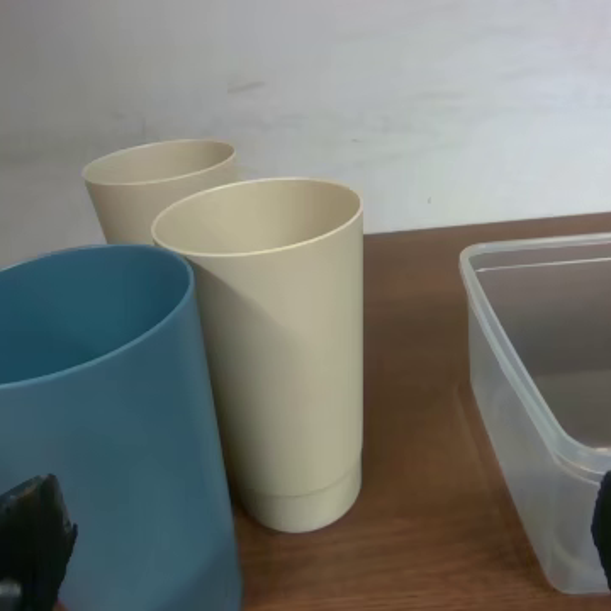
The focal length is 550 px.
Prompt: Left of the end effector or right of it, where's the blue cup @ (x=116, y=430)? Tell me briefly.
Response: Should be left.

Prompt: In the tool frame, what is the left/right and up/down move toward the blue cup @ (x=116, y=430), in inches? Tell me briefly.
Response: Move the gripper 2.5 inches left and 1.1 inches down.

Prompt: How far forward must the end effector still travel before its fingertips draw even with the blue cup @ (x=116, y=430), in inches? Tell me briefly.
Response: Close to 2.2 inches.

